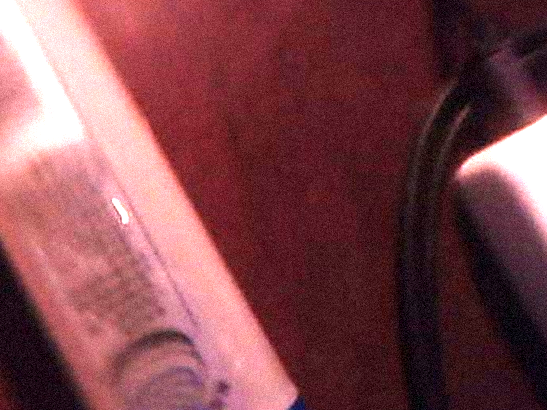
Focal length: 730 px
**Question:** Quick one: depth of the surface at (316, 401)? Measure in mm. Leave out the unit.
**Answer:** 176

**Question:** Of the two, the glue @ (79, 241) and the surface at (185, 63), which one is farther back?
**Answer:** surface at (185, 63)

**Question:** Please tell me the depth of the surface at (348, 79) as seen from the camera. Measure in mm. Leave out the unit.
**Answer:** 195

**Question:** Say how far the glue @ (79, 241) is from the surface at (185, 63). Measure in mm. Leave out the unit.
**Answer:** 67

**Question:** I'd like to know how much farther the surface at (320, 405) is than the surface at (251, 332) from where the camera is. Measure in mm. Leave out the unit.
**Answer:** 30

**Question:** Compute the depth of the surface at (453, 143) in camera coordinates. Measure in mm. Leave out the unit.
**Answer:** 194

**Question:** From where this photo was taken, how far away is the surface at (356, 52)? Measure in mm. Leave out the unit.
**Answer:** 197

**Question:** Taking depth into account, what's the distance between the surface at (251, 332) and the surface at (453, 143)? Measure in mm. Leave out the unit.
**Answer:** 82

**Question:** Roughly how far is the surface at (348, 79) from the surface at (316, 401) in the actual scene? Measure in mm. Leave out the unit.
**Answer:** 83

